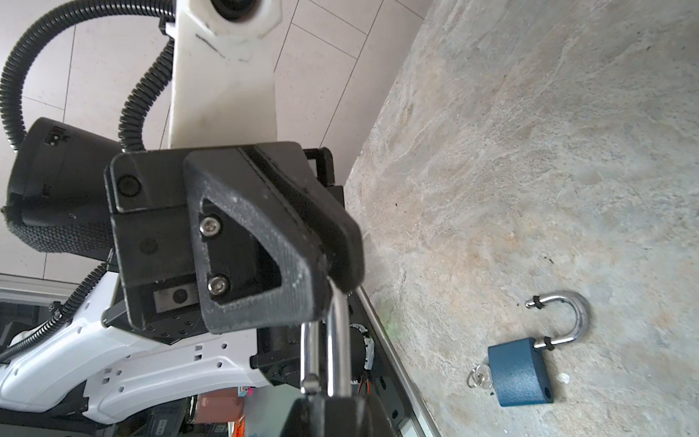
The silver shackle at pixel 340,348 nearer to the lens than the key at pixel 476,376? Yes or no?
Yes.
